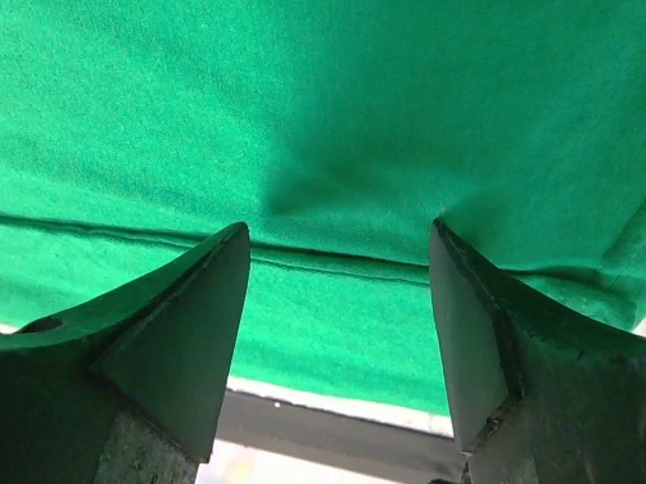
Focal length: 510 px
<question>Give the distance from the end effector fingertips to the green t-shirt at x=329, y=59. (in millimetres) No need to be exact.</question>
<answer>Roughly 57 mm.</answer>
